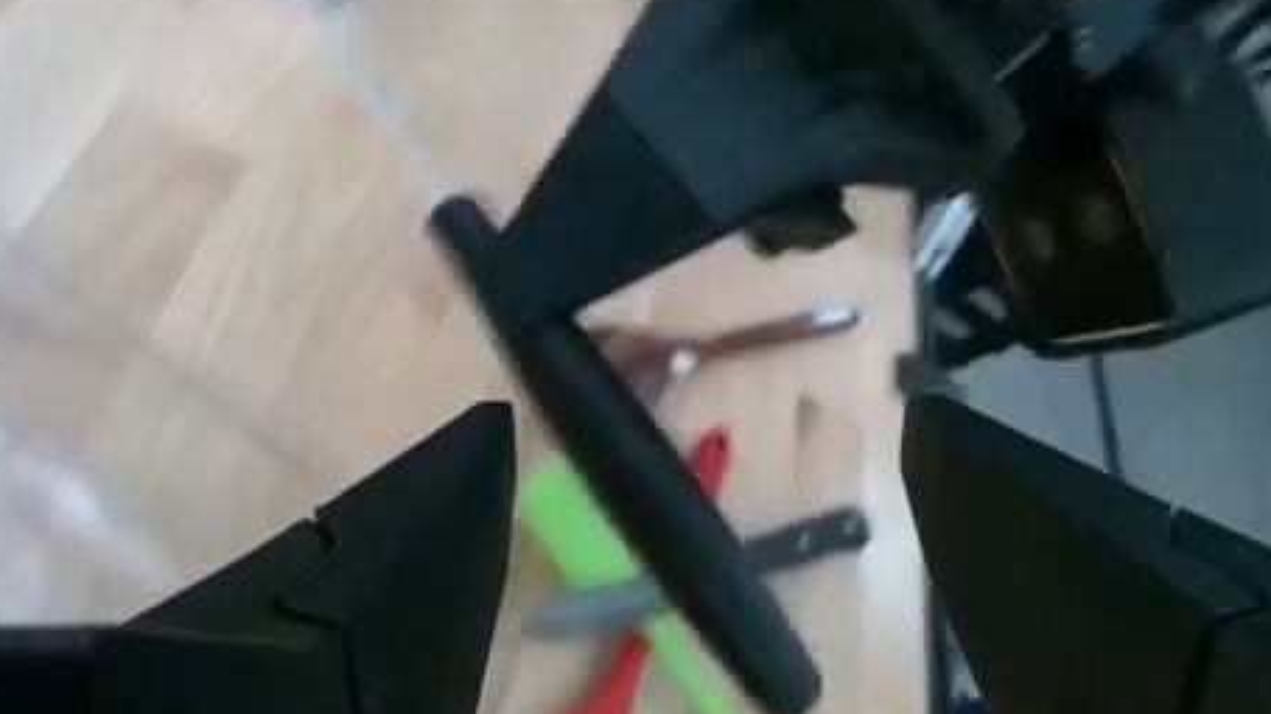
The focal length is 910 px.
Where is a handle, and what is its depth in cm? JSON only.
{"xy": [670, 522], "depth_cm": 13.7}
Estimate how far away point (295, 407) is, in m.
0.303
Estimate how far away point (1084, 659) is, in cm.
7.1
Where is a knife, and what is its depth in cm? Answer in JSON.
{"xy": [606, 609], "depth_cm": 30.8}
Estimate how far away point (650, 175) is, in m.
0.131
